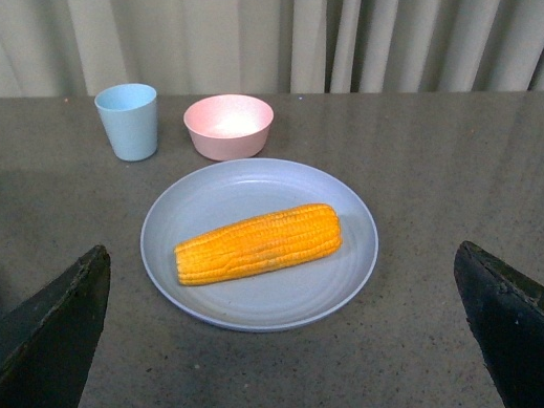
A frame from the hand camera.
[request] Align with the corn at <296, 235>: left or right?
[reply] right
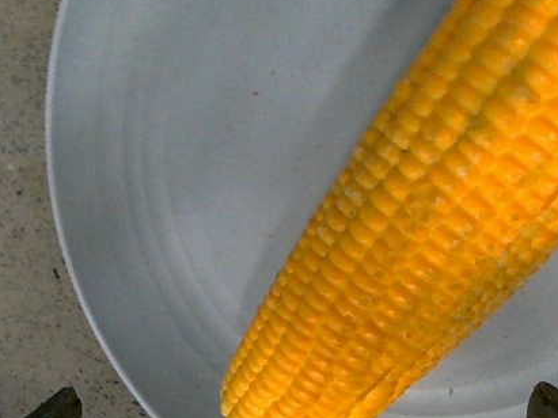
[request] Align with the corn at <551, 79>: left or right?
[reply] right
